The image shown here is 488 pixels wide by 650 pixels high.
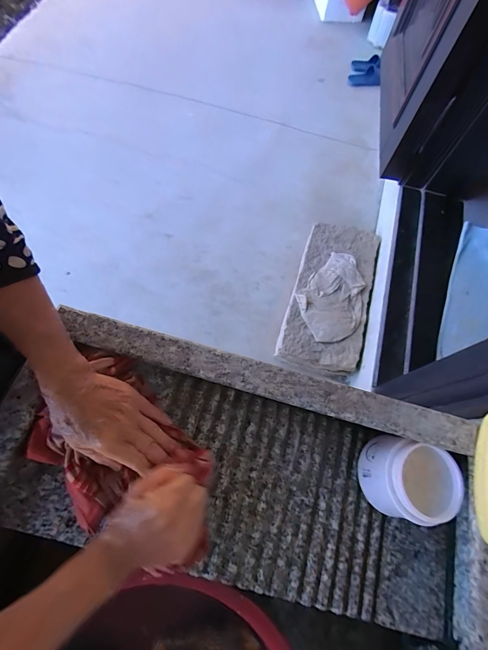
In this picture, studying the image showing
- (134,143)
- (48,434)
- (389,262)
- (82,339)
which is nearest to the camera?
(48,434)

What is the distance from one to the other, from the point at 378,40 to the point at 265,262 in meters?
1.761

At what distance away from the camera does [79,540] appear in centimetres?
35.1

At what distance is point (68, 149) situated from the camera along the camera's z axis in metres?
1.541

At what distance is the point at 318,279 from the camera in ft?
3.896

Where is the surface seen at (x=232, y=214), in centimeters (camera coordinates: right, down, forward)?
(-5.2, -51.3, 147.5)

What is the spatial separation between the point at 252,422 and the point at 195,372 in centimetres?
11.1

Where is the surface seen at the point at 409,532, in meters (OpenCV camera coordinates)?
(0.220, 0.275, 0.426)

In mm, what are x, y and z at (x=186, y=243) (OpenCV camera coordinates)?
(-243, -347, 1362)

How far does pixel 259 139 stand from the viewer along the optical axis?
1683 mm

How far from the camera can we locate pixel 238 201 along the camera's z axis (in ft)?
4.977

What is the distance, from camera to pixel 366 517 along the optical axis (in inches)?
16.60

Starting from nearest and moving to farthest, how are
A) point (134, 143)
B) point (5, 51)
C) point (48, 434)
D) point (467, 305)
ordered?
1. point (48, 434)
2. point (467, 305)
3. point (134, 143)
4. point (5, 51)

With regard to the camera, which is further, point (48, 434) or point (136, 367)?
point (136, 367)

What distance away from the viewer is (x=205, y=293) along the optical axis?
4.165ft

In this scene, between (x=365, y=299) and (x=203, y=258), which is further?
(x=203, y=258)

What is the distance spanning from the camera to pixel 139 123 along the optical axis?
1.687m

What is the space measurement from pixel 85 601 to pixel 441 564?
1.395 ft

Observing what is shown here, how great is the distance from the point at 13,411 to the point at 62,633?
8.25 inches

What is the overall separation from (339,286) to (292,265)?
0.817 feet

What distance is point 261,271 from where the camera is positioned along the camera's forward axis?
1.338 meters

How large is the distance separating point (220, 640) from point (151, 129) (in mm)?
1931

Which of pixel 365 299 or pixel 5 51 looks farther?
pixel 5 51
